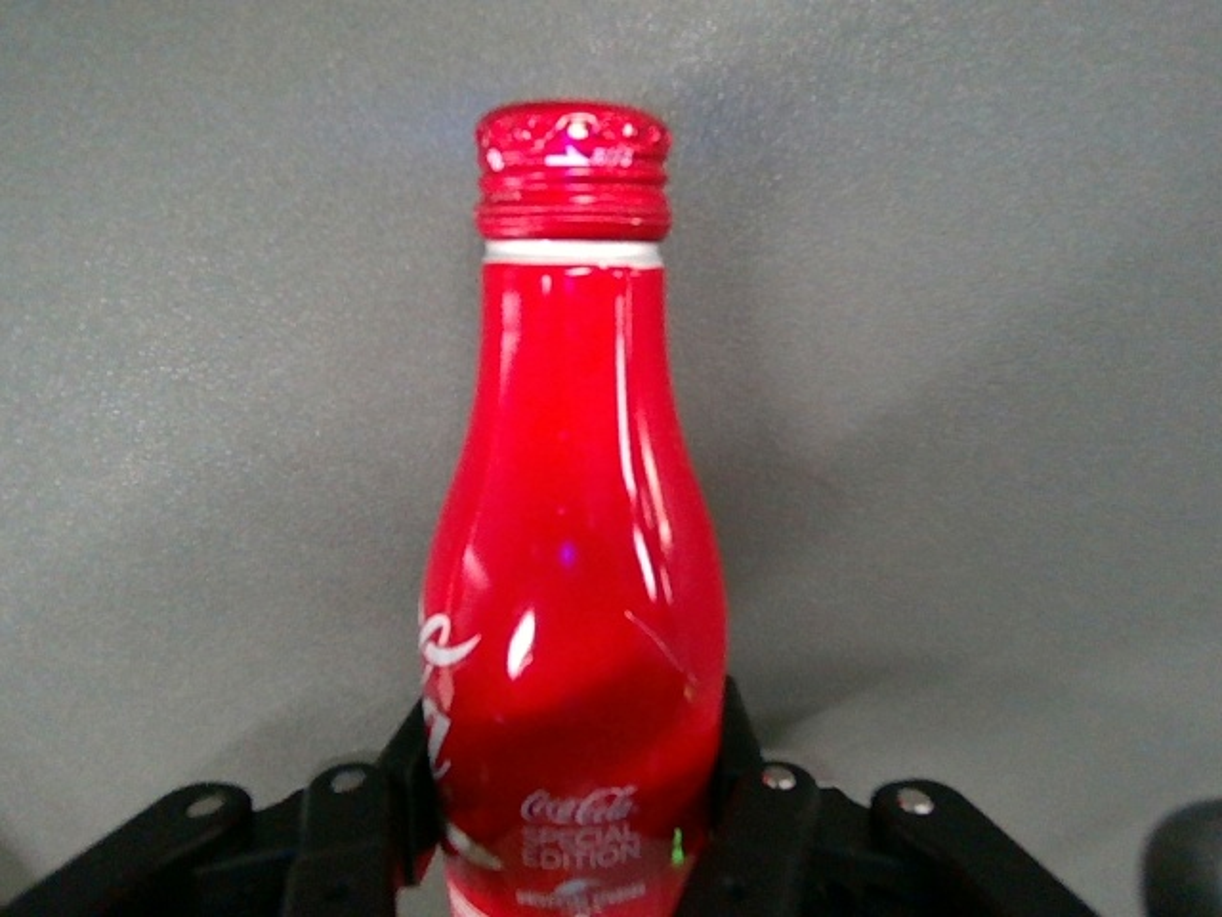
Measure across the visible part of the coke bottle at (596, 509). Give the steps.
Actual size ~ 4.1 cm
Edges: (443, 509), (705, 509)
Size in pixels = 705 - 443 = 262 px
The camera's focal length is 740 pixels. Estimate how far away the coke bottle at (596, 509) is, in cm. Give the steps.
Depth = focal length * actual size / size in pixels = 740 * 4.1 / 262 = 11.6 cm
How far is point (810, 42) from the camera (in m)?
0.125
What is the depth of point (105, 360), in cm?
13.7
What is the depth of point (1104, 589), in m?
0.151
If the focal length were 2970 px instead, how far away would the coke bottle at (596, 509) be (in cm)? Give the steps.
Depth = focal length * actual size / size in pixels = 2970 * 4.1 / 262 = 46.5 cm
